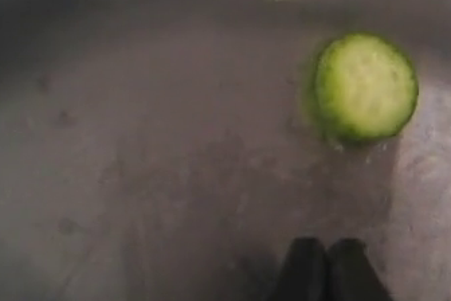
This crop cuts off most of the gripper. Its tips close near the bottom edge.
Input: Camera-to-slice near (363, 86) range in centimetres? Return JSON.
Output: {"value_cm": 14.2}
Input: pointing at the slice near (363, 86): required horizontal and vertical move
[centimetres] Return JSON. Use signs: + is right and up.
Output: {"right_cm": 0.8, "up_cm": 2.8}
